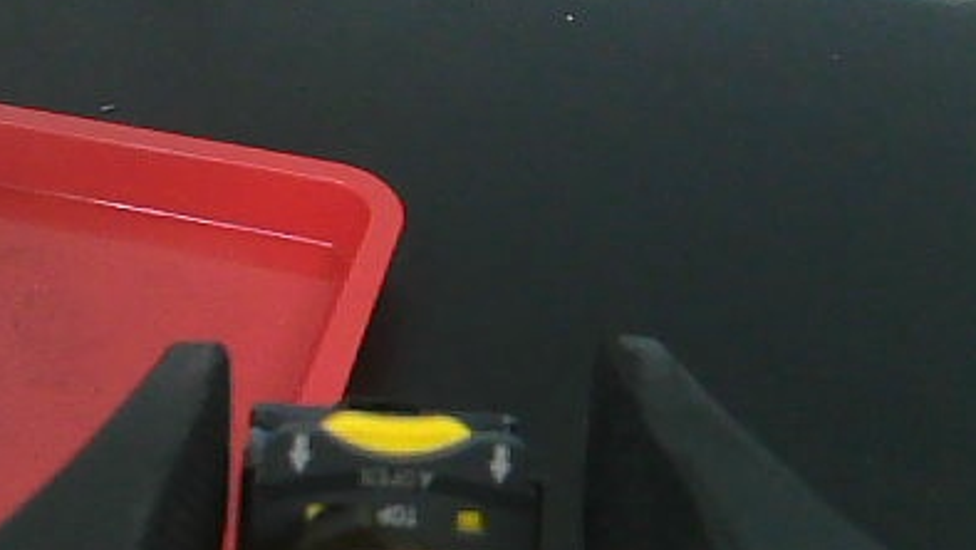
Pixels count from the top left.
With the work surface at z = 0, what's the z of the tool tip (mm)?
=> 263
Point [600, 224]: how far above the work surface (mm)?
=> 0
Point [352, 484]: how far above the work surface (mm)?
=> 272
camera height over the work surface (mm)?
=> 354
